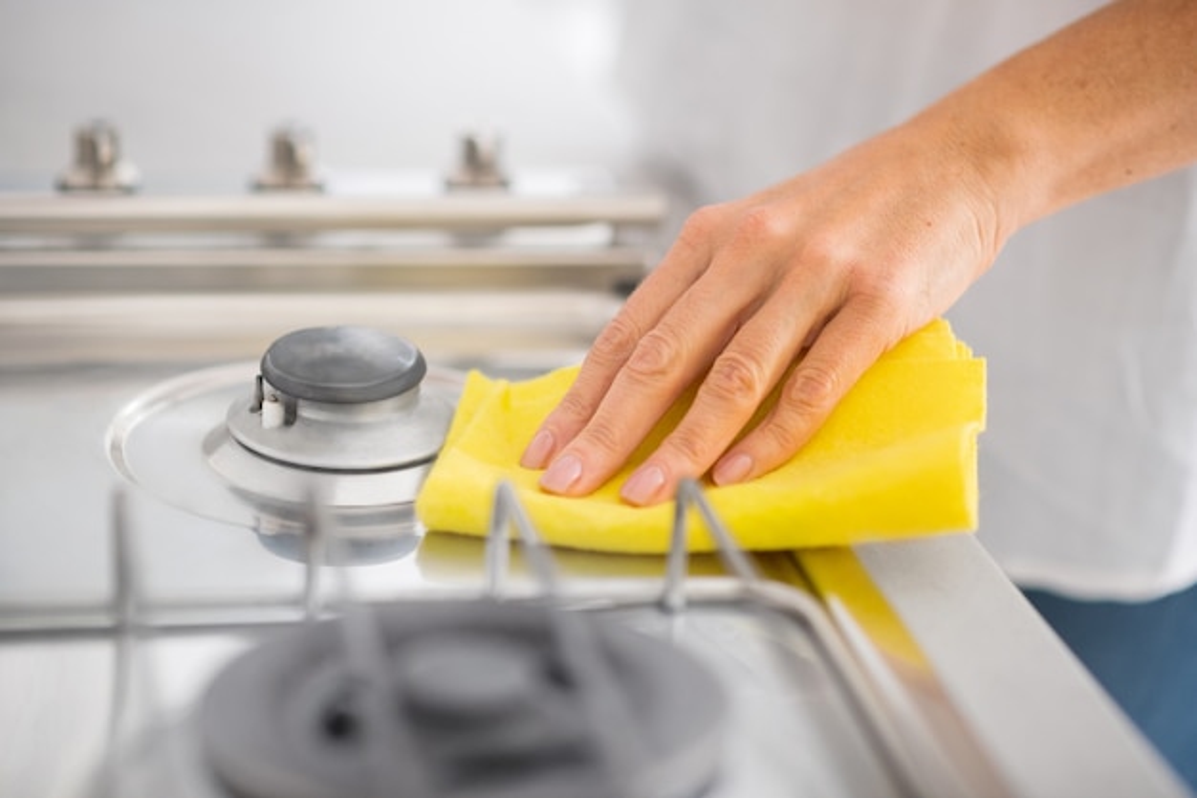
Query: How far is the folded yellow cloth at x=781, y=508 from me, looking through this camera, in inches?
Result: About 24.8 in.
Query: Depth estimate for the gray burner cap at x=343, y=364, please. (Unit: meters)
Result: About 0.680 m.
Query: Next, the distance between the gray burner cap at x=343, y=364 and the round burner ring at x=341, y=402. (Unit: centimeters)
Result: ~1.3 cm
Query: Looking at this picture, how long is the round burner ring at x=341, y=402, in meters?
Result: It comes to about 0.068 m.
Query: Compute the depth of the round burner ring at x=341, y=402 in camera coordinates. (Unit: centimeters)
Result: Its depth is about 67.4 cm.
